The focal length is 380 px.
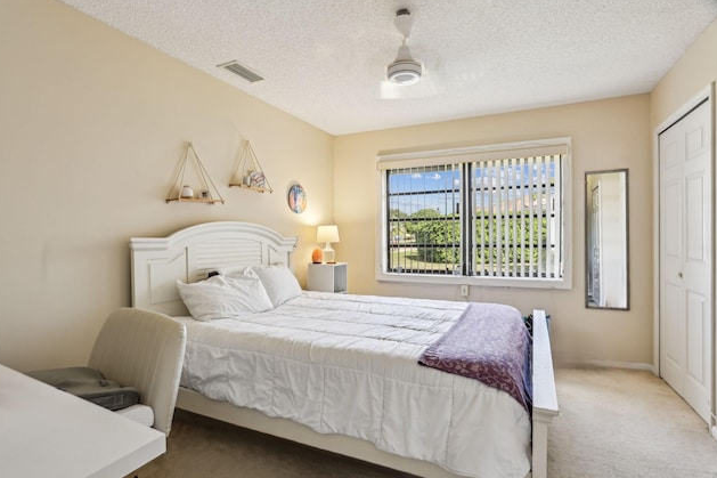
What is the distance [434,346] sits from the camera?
1965 millimetres

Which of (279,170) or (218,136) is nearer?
(218,136)

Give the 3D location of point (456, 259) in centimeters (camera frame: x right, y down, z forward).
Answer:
(111, 23, 431)

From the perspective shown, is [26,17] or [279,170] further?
[279,170]

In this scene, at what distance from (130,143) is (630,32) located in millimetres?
3371

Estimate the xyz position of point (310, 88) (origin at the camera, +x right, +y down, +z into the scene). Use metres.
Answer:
(-0.43, -1.34, 3.36)

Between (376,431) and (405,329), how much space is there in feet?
2.30

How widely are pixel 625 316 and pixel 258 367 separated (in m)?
3.44

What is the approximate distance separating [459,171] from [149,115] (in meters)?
3.07

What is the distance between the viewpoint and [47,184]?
210 cm

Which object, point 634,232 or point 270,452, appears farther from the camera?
point 634,232

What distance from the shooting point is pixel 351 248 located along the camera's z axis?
483 cm

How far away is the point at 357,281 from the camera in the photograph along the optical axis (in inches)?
189

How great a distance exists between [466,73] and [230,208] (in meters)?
2.29

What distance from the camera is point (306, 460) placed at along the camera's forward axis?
2.12m

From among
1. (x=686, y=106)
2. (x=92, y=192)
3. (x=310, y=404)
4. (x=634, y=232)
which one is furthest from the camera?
(x=634, y=232)

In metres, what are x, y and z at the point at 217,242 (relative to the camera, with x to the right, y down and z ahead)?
(-1.15, 0.03, 3.09)

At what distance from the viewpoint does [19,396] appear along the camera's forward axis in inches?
44.0

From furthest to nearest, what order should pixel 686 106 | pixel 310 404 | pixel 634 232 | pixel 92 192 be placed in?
1. pixel 634 232
2. pixel 686 106
3. pixel 92 192
4. pixel 310 404

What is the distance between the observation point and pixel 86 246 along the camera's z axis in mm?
2280

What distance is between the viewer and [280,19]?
231 cm

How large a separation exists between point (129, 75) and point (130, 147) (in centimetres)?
48

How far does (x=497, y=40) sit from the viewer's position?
2555 mm
